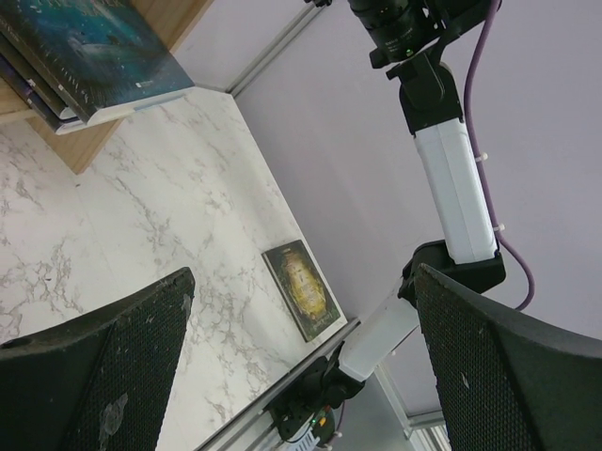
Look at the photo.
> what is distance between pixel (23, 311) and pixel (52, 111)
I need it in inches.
Straight line: 10.3 inches.
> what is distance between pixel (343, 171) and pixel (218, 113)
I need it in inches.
Straight line: 14.0 inches.
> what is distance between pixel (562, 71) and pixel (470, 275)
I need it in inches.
Straight line: 19.4 inches.
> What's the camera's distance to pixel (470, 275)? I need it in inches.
Pixel (470, 275) sits about 18.2 inches away.
